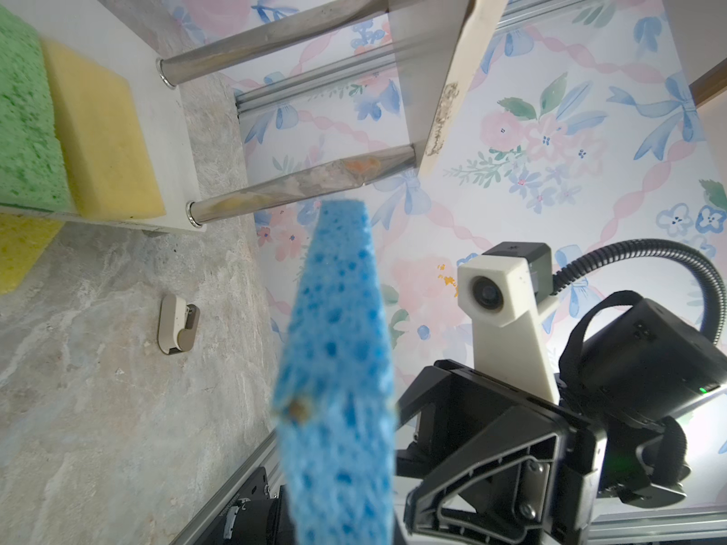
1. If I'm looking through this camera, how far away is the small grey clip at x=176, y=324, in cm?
35.5 centimetres, roughly.
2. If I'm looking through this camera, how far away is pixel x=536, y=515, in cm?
14.9 centimetres, roughly.
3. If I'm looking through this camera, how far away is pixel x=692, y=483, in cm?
60.7 centimetres, roughly.
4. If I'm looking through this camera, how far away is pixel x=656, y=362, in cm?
18.2 centimetres, roughly.
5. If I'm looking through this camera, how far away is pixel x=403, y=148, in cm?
32.9 centimetres, roughly.
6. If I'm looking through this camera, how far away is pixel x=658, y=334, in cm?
18.2 centimetres, roughly.
